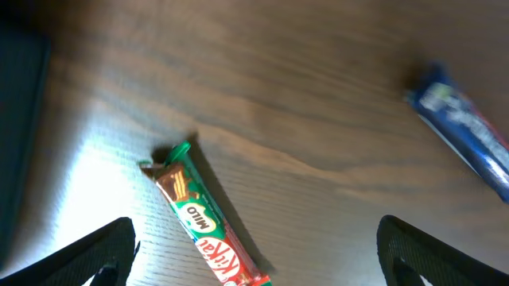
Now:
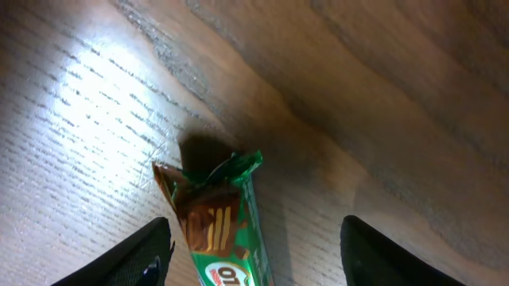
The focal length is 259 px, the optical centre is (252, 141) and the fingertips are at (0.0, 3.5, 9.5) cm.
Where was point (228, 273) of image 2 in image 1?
[192, 210]
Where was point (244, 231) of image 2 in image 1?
[191, 182]
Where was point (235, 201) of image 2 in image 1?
[182, 167]
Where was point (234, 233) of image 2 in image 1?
[186, 184]
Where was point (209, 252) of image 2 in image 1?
[178, 200]
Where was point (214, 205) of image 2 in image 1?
[172, 172]
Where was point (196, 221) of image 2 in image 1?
[167, 183]
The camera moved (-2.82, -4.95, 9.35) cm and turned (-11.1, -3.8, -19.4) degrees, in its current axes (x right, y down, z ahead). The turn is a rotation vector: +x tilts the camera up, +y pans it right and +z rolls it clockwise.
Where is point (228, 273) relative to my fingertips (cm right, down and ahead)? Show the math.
In image 1: (192, 210)
Lens distortion: small
Corrected for the turn = (192, 210) rotated by (11.1, 3.8, 19.4) degrees = (200, 139)
Shift in y = 139 - 273 = -134 px
Pixels from centre = 139 - 141 = -2 px
Depth = (focal length × move down - pixels from centre × move ahead) / shift = (259 × (-4.95) - (-2) × 9.35) / (-134) = (-1282.05 - (-18.7)) / (-134) = -1263.35 / (-134) = 9.4 cm
Right of the camera = (x - centre x) × depth / focal length = (228 - 252) × 9.4 / 259 = -0.9 cm
Down from the camera = (y - centre y) × depth / focal length = (273 - 141) × 9.4 / 259 = 4.8 cm
From the fingertips = (right, down, depth) - fingertips = (-0.9, 4.8, 9.4) - (0.0, 3.5, 9.5) = (-0.9, 1.3, -0.1) cm
If I closed now, would that point be between the fingertips? maybe
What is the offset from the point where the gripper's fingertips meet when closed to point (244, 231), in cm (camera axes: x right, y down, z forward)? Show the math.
In image 1: (191, 182)
Lens distortion: small
Corrected for the turn = (191, 182) rotated by (11.1, 3.8, 19.4) degrees = (207, 113)
Shift in y = 113 - 231 = -118 px
Pixels from centre = 113 - 141 = -28 px
Depth = (focal length × move down - pixels from centre × move ahead) / shift = (259 × (-4.95) - (-28) × 9.35) / (-118) = (-1282.05 - (-261.8)) / (-118) = -1020.25 / (-118) = 8.6 cm
Right of the camera = (x - centre x) × depth / focal length = (244 - 252) × 8.6 / 259 = -0.3 cm
Down from the camera = (y - centre y) × depth / focal length = (231 - 141) × 8.6 / 259 = 3.0 cm
From the fingertips = (right, down, depth) - fingertips = (-0.3, 3.0, 8.6) - (0.0, 3.5, 9.5) = (-0.3, -0.5, -0.9) cm
If I closed now, would that point be between the fingertips? yes
